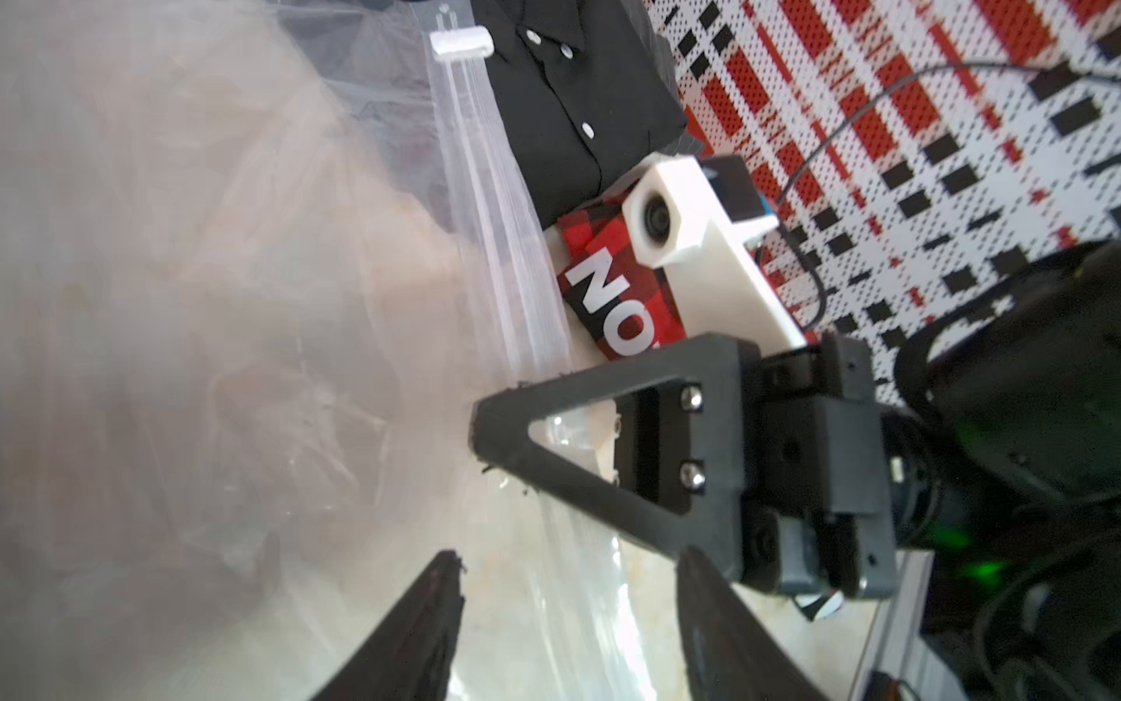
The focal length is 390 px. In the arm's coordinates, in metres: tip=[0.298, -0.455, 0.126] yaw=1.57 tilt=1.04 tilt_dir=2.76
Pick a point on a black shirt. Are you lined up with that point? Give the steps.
Black shirt: at (589, 108)
Where the gripper would land if it went straight down: (437, 561)
Offset right in the image: about 0.066 m
Offset up in the image: about 0.297 m
Image right, in the arm's axes = (cos(yaw), sin(yaw)) = (cos(1.57), sin(1.57)) = (0.001, 1.000)
Image up, in the arm's axes = (-sin(yaw), cos(yaw)) = (-1.000, 0.001)
Move = offset right * image right + offset up * image up = 0.066 * (0.001, 1.000) + 0.297 * (-1.000, 0.001) = (-0.297, 0.066) m
New position = tip + move = (0.298, -0.455) + (-0.297, 0.066) = (0.001, -0.389) m
Distance to move = sqrt((-0.297)^2 + 0.066^2) = 0.304 m
Lined up (within 0.02 m)? 0.304 >= 0.02, so no
